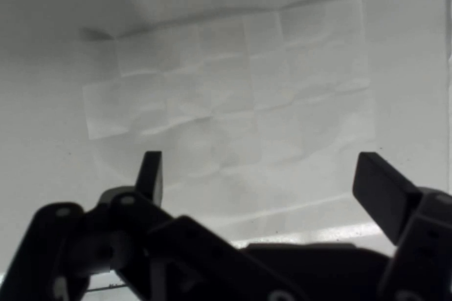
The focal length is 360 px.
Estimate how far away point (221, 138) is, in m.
0.224
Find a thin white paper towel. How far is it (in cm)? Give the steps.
Location: (234, 91)
Endpoints: (90, 143), (370, 96)
Size in the image = sqrt((370 - 90)**2 + (143 - 96)**2) = 284 px
True size ~ 17.7 cm
Distance from the camera = focal length * true size / size in the image = 360 * 17.7 / 284 = 22.4 cm
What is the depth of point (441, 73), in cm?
22.8
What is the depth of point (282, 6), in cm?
21.6
